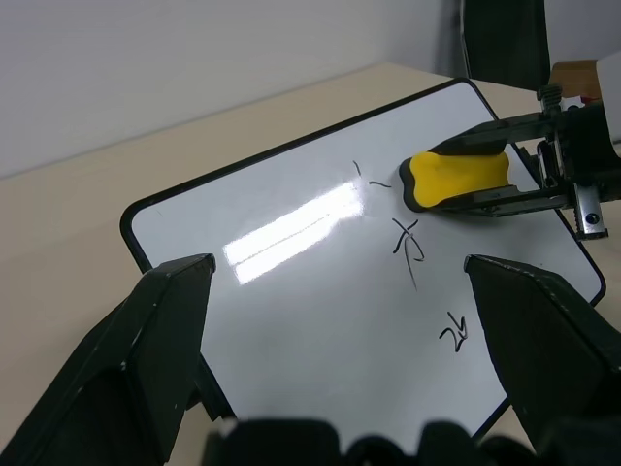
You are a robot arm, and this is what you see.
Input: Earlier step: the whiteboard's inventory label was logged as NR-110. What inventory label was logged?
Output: NR-110
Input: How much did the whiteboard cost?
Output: Can't tell from the photo.
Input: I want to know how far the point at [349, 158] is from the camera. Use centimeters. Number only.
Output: 22.8
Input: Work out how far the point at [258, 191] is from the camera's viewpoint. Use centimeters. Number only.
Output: 19.6
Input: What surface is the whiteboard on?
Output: The whiteboard is lying on a beige tabletop.
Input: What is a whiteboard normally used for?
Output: Writing and drawing with erasable markers.
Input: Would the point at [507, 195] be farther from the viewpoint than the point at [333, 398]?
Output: Yep.
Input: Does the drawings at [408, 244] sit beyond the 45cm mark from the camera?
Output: Nope.
